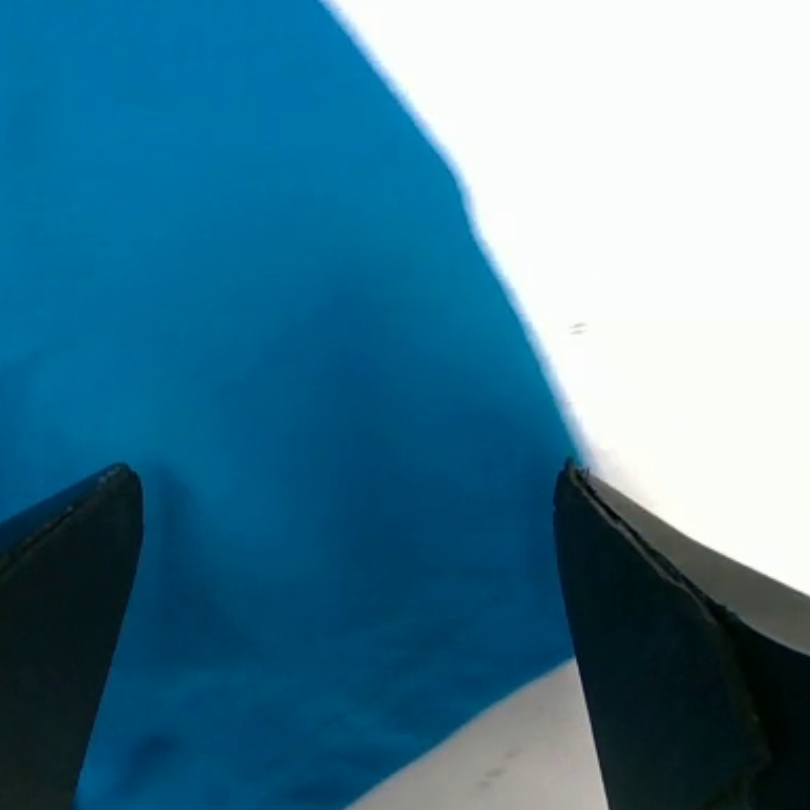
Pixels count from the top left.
finger-to-blue cloth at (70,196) gap	0.09 metres.
